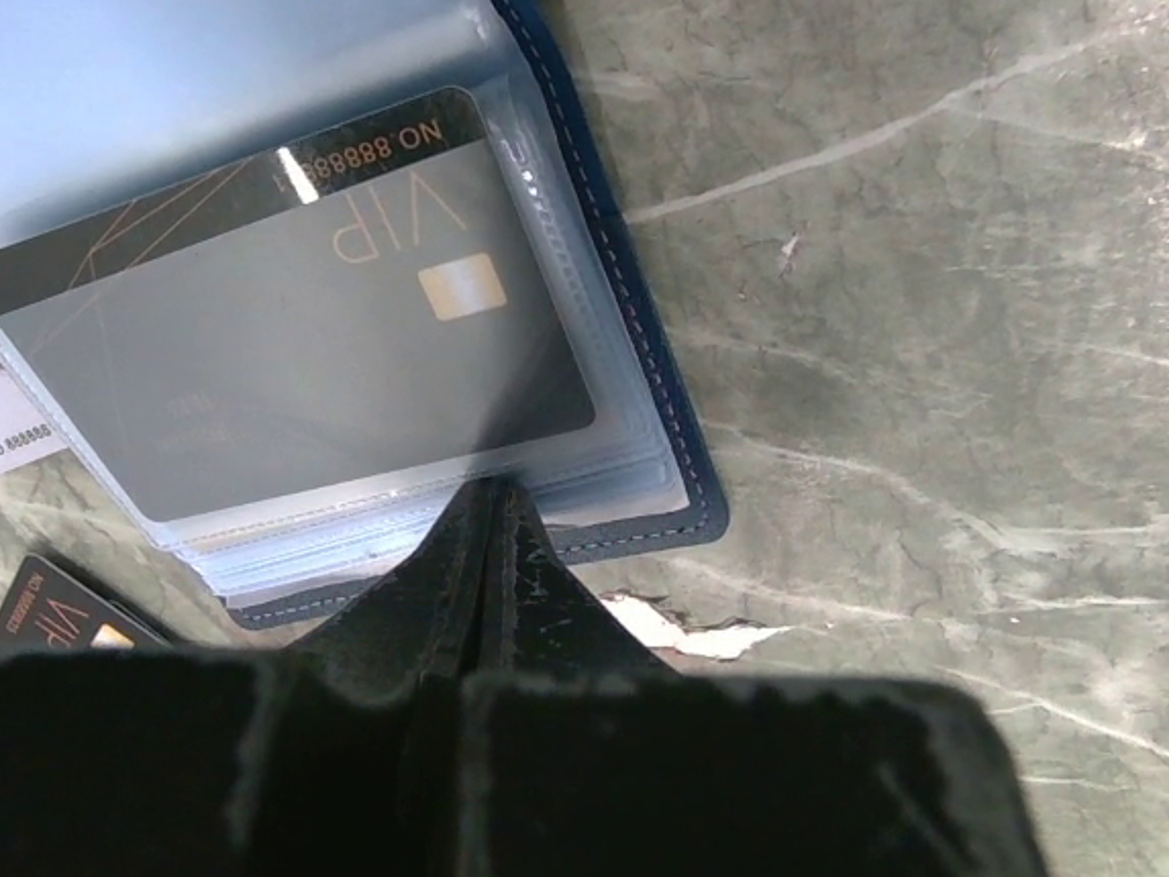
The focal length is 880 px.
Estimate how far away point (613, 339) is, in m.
0.128
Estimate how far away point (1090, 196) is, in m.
0.113
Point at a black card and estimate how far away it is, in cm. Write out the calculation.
Location: (282, 327)
Endpoints: (220, 169), (328, 483)
Apparent size = √((328 − 220)² + (483 − 169)²) = 332 px
Real size ≈ 5.3 cm
Depth = focal length × real size / apparent size = 880 × 5.3 / 332 = 14.0 cm
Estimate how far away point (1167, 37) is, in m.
0.103
